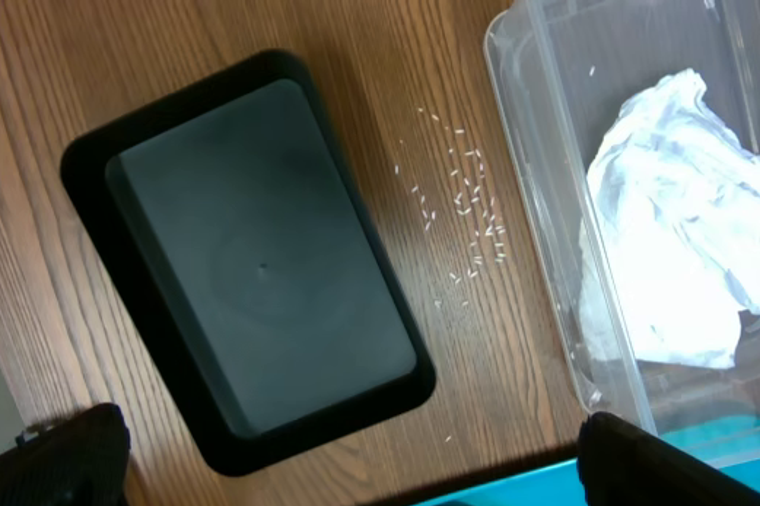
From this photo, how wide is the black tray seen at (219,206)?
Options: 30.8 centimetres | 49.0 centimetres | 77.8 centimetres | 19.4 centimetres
19.4 centimetres
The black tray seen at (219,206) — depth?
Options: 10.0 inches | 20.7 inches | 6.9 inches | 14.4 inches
14.4 inches
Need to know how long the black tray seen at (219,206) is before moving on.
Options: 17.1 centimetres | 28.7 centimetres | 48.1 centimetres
28.7 centimetres
